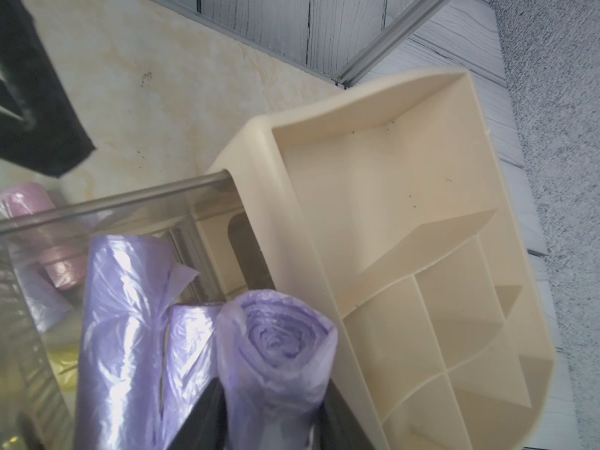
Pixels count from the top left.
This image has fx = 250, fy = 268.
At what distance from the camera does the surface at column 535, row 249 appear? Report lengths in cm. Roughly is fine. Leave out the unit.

40

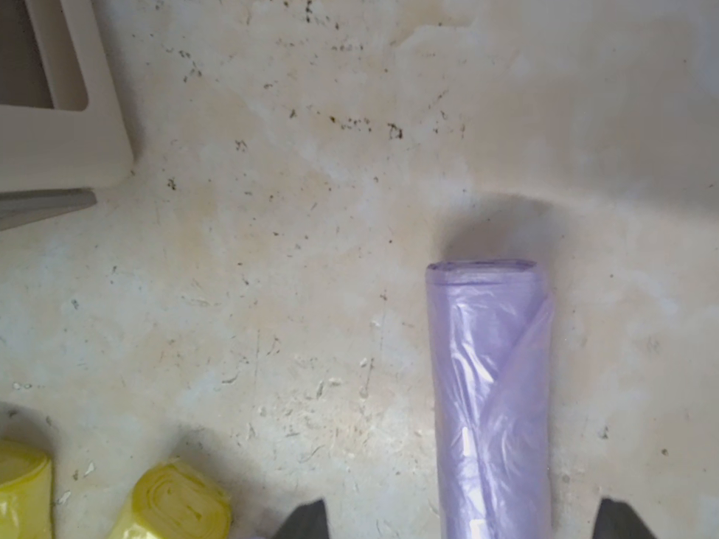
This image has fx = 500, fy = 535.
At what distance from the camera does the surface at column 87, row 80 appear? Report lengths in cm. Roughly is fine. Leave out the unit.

19

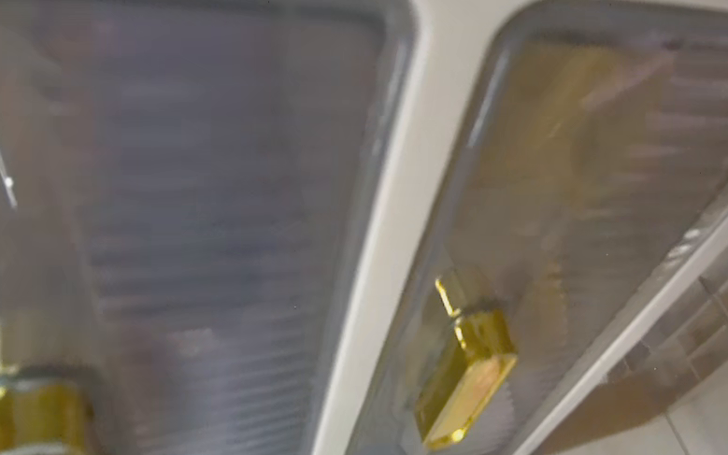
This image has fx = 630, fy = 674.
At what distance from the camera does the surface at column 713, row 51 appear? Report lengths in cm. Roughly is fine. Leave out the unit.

7

